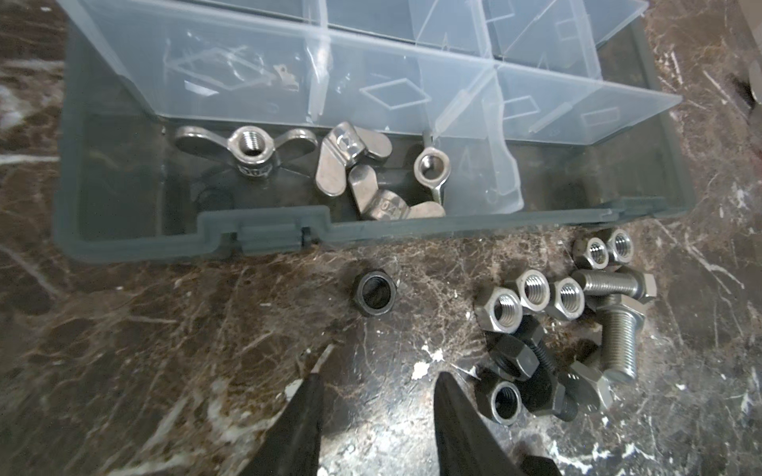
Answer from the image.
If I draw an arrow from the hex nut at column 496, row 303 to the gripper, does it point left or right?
left
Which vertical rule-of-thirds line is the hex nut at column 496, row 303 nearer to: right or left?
right
